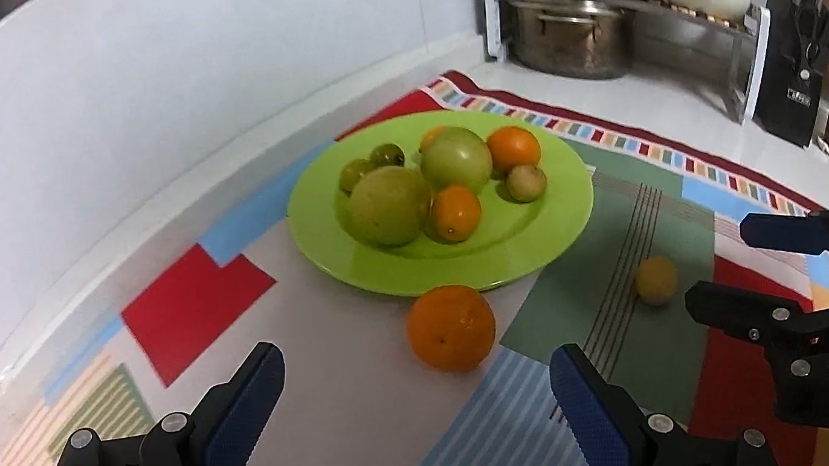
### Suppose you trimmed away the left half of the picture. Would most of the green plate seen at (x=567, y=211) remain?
yes

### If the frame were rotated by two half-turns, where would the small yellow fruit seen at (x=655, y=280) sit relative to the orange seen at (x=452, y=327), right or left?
right

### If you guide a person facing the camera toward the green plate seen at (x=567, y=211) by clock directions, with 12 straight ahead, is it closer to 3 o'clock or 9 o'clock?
9 o'clock

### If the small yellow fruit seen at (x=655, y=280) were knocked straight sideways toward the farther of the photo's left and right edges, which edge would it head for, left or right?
left

